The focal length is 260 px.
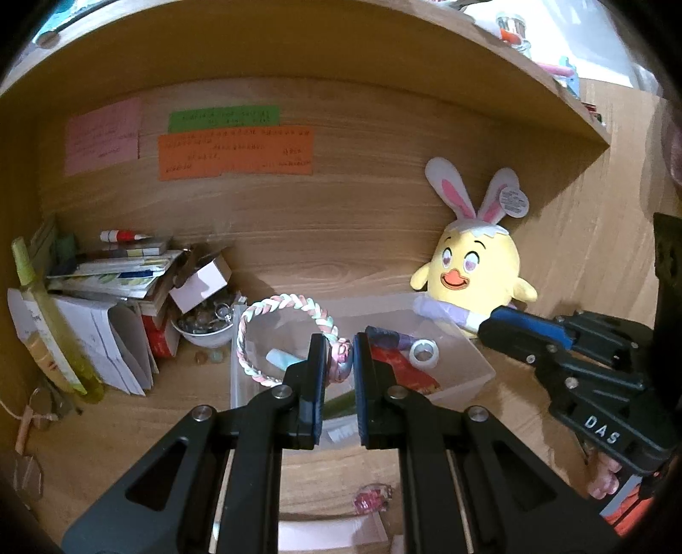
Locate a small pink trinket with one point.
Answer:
[371,501]

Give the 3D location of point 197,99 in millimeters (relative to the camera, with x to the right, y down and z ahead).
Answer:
(-176, -218, 233)

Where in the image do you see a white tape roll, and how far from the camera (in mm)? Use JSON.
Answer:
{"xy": [424, 354], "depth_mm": 317}

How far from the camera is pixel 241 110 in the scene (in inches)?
10.20

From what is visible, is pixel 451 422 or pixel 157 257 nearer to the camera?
pixel 451 422

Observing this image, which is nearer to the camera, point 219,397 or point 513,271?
point 219,397

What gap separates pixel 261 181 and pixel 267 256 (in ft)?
0.36

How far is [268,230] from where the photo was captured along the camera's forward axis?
35.0 centimetres

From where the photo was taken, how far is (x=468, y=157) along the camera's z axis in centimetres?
36.8

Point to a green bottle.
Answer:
(50,322)

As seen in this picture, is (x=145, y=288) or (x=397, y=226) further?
(x=397, y=226)

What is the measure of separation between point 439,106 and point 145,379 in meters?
0.55

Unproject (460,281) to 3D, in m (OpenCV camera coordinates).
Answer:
(0.167, 0.009, 0.337)

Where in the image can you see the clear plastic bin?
[465,375]

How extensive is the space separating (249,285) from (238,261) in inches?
1.71

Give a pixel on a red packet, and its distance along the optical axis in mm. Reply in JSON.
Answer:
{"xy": [405, 371], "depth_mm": 307}

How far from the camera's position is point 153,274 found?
8.76 inches

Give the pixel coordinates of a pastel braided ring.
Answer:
[273, 311]

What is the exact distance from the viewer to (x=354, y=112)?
299 millimetres

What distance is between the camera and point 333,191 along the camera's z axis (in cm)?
34.9

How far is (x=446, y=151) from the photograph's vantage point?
35.6cm

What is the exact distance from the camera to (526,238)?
34.1 centimetres

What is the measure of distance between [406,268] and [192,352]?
1.213 ft
